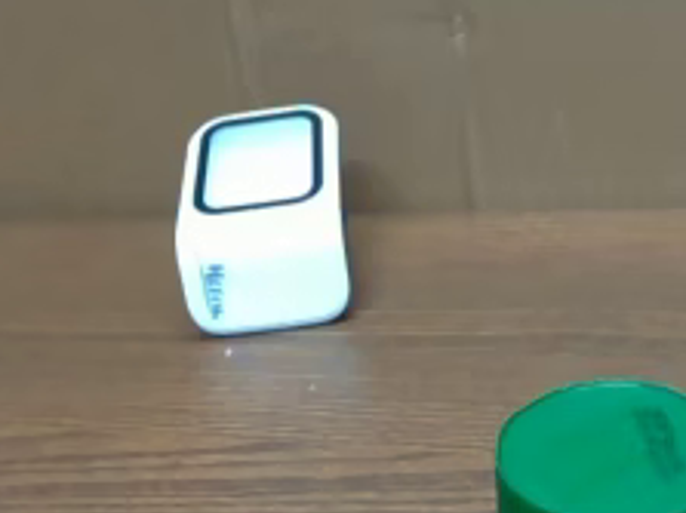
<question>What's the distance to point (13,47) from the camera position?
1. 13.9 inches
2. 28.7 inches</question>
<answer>2</answer>
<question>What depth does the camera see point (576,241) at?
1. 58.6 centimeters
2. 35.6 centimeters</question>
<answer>1</answer>
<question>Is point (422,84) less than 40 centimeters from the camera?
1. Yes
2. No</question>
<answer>2</answer>
